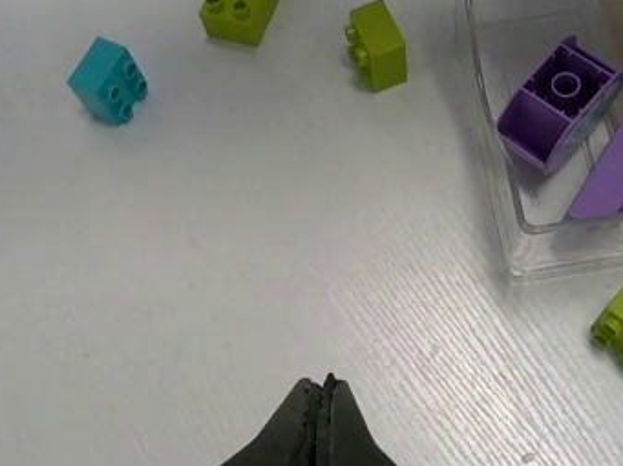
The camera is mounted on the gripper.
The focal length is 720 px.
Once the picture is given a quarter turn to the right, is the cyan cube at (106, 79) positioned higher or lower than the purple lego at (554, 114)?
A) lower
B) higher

B)

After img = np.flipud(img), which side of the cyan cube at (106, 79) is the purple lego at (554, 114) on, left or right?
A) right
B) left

A)

